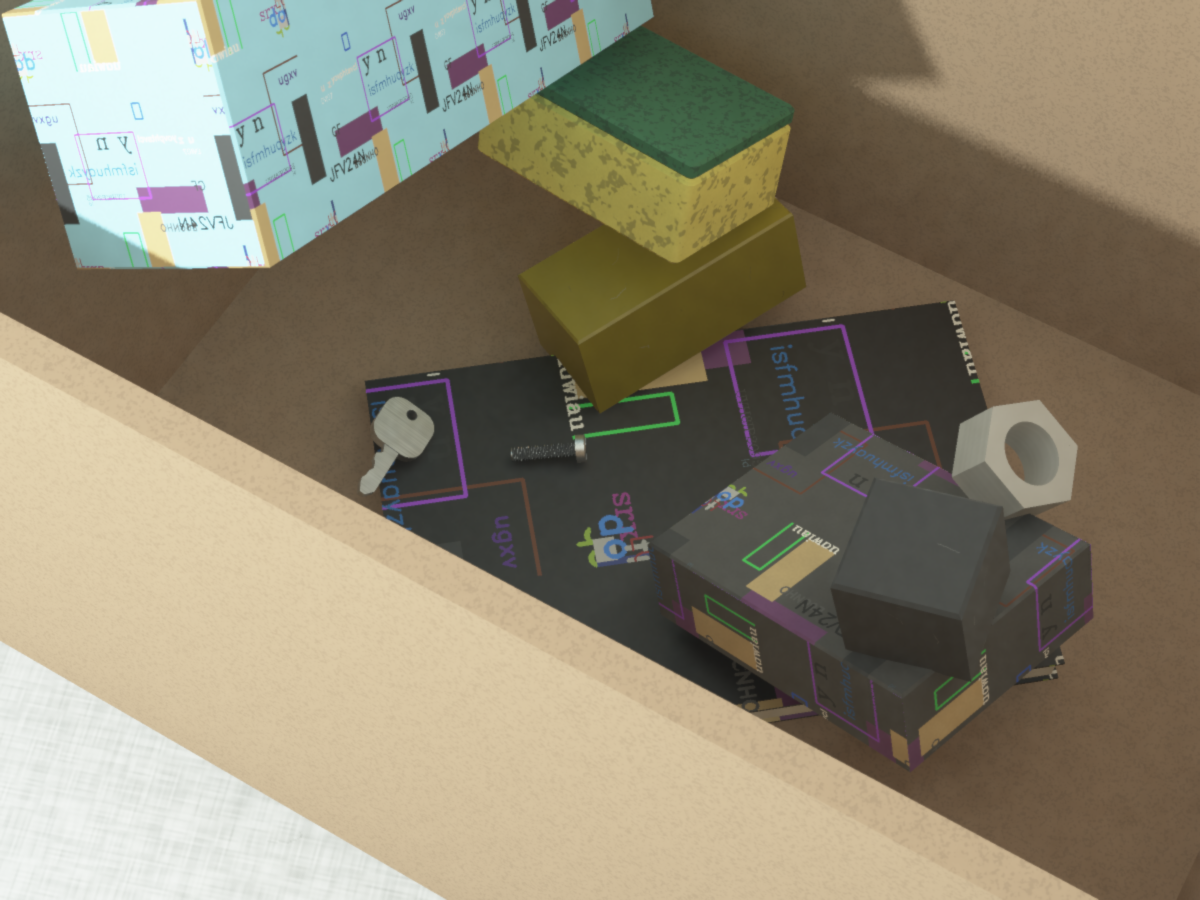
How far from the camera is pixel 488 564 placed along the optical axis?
0.73 meters

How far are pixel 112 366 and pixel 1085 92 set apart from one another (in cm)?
32.7

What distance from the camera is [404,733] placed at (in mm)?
585

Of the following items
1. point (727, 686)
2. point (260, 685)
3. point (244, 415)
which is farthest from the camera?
point (244, 415)

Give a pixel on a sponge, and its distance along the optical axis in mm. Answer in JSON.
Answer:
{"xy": [650, 144], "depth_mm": 699}

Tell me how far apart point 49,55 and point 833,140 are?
31.4 centimetres

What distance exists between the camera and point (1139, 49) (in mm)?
669

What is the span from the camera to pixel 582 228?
0.82m

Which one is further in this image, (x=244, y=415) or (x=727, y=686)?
(x=244, y=415)

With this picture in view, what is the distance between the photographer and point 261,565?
54.3 cm

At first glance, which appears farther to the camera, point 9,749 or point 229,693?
point 9,749

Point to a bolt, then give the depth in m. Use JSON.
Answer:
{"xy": [553, 451], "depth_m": 0.747}

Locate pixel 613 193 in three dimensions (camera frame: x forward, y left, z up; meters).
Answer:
(0.719, -0.004, 0.083)

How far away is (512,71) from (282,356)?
0.18 m

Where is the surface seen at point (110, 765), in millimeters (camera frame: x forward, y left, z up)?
(710, 156, -101)

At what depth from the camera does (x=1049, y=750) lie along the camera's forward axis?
0.71 m

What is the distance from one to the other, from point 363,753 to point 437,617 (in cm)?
12.2

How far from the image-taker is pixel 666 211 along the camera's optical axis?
2.321ft

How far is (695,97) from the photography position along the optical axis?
0.72m
